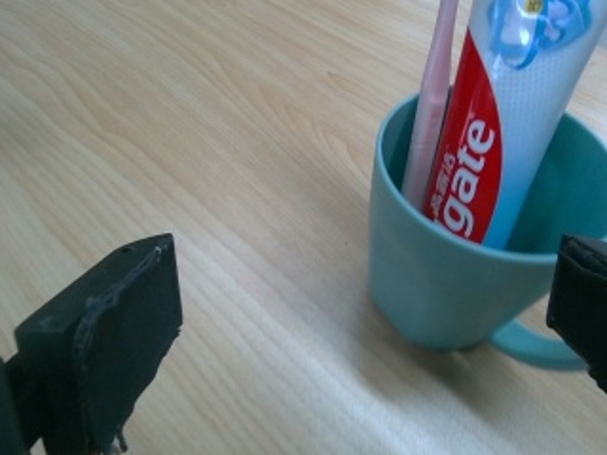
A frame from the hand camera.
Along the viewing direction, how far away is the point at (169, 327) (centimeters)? roughly 8.6 centimeters
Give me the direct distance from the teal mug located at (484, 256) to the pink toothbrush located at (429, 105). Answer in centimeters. roughly 6.3 centimeters
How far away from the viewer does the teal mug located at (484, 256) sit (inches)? roughly 5.1 inches
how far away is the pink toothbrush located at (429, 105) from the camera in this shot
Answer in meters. roughly 0.155 meters
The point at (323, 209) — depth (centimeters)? roughly 25.8 centimeters
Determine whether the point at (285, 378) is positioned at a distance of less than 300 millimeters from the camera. yep
